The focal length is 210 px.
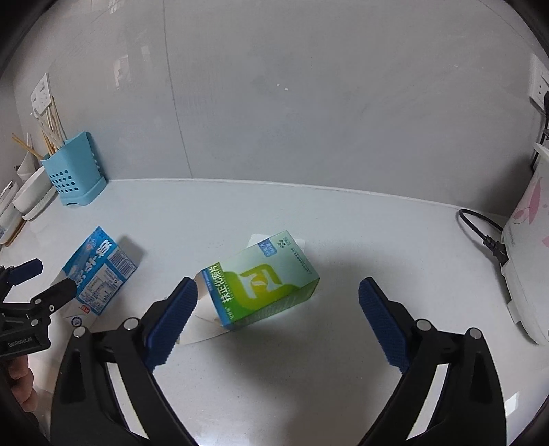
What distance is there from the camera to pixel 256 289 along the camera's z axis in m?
0.129

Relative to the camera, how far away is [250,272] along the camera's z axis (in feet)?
0.454

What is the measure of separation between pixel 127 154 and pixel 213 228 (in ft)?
0.785

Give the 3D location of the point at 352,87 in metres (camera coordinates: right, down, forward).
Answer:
(0.079, -0.147, 0.186)

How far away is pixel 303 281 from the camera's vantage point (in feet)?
0.447

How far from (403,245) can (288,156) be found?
0.179 metres

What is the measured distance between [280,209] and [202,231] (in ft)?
0.316

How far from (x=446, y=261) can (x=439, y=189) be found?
11.7 centimetres

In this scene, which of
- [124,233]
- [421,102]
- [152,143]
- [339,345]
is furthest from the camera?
[152,143]

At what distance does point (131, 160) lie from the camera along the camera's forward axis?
0.977 feet

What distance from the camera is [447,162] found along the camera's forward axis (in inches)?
8.46

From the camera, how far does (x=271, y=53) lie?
0.565ft

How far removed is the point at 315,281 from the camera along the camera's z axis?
14.2 cm

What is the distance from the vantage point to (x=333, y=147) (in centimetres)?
24.3

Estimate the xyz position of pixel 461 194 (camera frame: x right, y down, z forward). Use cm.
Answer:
(28.6, -4.6, 24.0)

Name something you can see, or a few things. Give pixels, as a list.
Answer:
- white appliance (528, 247)
- black cord (488, 241)

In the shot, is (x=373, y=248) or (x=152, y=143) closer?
(x=373, y=248)

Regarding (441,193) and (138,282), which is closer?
(138,282)
